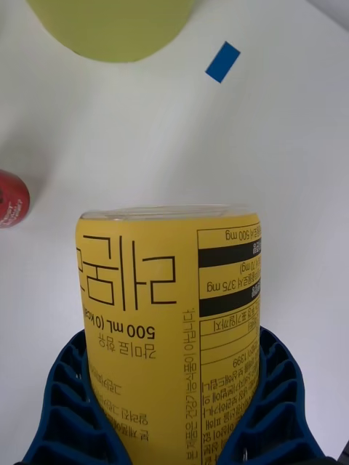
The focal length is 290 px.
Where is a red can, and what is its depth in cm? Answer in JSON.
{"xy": [11, 197], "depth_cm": 22.5}
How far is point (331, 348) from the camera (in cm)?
30.8
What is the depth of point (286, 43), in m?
0.286
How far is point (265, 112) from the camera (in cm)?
28.7
